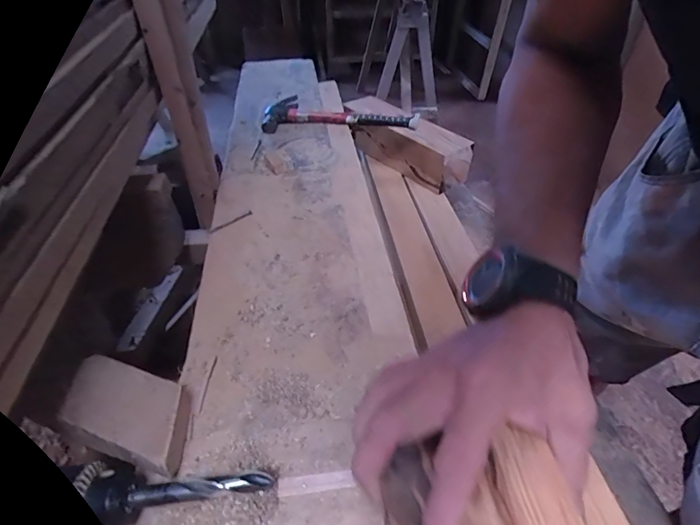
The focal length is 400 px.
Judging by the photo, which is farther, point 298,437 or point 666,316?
point 666,316

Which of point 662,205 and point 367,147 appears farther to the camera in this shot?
point 367,147

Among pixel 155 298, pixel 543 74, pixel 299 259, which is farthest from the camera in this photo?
pixel 155 298

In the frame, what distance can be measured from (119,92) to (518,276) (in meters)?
0.441

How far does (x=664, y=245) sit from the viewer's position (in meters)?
0.408

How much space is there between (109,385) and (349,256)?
1.033 ft

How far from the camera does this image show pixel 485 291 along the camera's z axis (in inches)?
10.80

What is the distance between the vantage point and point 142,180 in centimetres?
51.7

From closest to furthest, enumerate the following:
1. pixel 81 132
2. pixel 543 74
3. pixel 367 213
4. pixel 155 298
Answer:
pixel 543 74
pixel 81 132
pixel 367 213
pixel 155 298

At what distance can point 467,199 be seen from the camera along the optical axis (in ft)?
3.376

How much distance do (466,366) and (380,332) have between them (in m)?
0.231

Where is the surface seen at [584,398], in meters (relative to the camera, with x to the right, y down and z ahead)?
(0.138, 0.080, 0.235)

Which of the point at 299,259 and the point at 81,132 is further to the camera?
the point at 299,259

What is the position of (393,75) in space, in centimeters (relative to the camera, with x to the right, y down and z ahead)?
(20.1, -85.7, 182.5)

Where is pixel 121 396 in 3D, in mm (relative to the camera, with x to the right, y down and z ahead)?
(-208, 122, 364)

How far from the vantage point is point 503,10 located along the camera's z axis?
2.078 m

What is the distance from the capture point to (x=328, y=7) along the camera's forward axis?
8.027 feet

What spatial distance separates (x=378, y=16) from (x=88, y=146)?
231.1 cm

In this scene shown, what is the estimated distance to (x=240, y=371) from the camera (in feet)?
1.397

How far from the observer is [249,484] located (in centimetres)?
31.8

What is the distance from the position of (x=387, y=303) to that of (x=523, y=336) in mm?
258

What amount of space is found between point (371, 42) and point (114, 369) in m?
2.462

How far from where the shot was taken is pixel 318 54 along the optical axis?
265.0 centimetres
